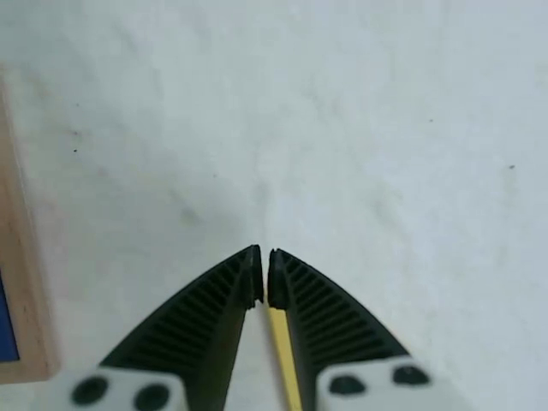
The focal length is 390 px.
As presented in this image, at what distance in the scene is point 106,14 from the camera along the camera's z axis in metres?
0.13

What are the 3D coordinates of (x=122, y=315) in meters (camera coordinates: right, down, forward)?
(-0.064, 0.043, 0.152)

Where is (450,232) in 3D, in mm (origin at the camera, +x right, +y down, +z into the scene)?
(63, 10, 147)

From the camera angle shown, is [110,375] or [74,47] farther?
[74,47]

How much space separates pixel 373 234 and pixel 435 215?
0.02 m

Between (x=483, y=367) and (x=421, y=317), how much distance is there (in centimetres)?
3.4

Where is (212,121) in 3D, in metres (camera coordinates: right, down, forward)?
(-0.026, -0.031, 0.140)

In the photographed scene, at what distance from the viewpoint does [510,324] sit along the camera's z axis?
0.504 ft

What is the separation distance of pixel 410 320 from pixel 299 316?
0.07 meters

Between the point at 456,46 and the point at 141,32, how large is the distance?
0.11m

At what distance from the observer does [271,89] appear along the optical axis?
0.14 meters

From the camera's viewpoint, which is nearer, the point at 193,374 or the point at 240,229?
the point at 193,374

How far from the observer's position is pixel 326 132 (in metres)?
0.14

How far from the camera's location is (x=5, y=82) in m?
0.14

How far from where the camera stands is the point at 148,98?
0.14 meters

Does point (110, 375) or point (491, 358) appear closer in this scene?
point (110, 375)

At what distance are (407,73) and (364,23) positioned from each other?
0.02 meters

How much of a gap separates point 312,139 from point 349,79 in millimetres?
25

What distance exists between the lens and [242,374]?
15.6 cm

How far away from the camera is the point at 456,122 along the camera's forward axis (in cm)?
14.1

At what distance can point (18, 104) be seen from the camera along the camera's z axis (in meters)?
0.14
